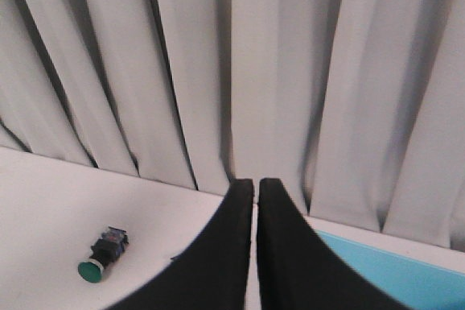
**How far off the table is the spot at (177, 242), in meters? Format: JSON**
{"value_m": 0.000}

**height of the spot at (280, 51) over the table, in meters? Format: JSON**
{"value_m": 0.320}

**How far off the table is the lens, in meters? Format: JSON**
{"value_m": 0.535}

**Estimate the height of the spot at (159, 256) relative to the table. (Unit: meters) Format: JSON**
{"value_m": 0.000}

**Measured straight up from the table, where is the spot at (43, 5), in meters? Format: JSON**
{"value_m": 0.352}

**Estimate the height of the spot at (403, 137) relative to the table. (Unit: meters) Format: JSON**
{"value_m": 0.193}

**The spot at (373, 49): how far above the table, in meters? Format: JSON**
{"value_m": 0.331}

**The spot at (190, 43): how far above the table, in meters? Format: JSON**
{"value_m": 0.317}

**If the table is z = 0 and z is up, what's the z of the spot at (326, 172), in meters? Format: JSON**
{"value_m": 0.127}

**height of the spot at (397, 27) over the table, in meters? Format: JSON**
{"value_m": 0.357}

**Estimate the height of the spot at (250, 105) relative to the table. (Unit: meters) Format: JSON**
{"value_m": 0.231}

